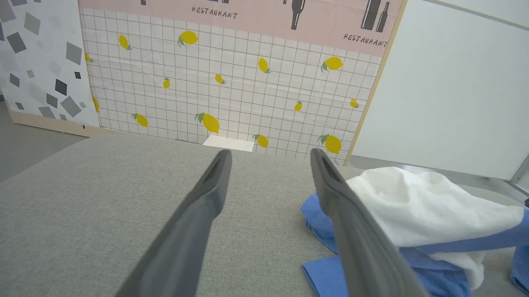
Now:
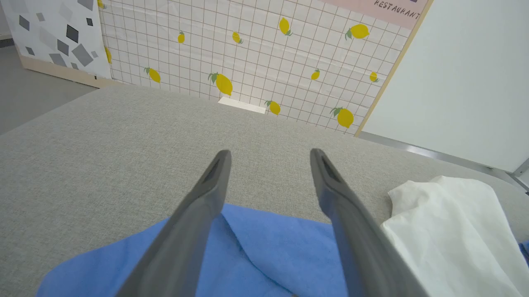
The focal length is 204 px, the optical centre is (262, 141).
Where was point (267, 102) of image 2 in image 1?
[254, 136]
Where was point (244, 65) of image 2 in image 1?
[228, 103]
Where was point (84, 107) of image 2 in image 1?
[59, 162]
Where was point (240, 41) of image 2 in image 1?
[223, 82]
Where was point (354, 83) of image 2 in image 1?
[336, 110]
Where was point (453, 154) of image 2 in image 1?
[447, 168]
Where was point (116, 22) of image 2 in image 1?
[104, 74]
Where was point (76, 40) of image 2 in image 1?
[64, 93]
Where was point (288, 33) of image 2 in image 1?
[268, 70]
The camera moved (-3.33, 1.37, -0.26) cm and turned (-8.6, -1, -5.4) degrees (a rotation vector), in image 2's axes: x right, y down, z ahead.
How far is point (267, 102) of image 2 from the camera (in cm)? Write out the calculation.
Match in image 1: (254, 136)
Lens distortion: small
With the camera's turn undone = (254, 136) rotated by (8.6, 1, 5.4) degrees = (259, 104)
Disparity in x = 259 − 267 = -8 px, too small to triangulate
Depth by eye ≈ 97.7 cm
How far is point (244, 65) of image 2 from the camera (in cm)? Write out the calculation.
Match in image 1: (228, 103)
Lens distortion: small
With the camera's turn undone = (228, 103) rotated by (8.6, 1, 5.4) degrees = (236, 67)
Disparity in x = 236 − 244 = -8 px, too small to triangulate
Depth by eye ≈ 89.5 cm
